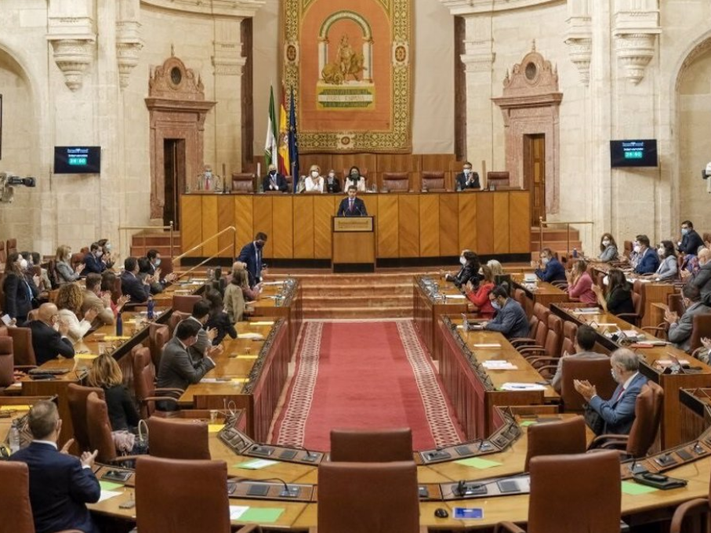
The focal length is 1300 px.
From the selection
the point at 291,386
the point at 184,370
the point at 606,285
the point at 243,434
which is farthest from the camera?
the point at 606,285

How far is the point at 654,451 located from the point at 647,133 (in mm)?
13955

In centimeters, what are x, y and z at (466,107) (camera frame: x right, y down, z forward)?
(234, -337, 2753)

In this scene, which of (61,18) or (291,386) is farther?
(61,18)

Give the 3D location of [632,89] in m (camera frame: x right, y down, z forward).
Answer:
(4.89, -3.13, 22.96)

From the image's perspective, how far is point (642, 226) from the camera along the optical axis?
2313 centimetres

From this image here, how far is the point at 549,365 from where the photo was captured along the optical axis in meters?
12.0

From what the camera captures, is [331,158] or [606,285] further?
[331,158]

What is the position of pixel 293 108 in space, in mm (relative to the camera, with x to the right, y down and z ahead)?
(-1276, -3253, 26714)

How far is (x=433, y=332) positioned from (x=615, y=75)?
8884 millimetres

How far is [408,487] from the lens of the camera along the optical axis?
5.93 meters

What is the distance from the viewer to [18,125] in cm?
2293

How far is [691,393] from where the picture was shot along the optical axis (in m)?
9.45

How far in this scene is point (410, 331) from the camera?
19.2 metres

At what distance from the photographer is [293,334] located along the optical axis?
1723cm

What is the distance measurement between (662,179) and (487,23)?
5936 mm

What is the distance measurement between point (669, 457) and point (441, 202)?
51.2 feet

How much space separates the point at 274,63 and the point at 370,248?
24.9 ft

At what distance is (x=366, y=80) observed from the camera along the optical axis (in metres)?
28.2

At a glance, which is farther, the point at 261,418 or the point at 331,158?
the point at 331,158

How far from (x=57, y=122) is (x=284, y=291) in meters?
7.17

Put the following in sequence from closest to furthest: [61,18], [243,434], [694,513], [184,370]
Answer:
[694,513]
[243,434]
[184,370]
[61,18]

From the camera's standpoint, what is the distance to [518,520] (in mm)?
6269
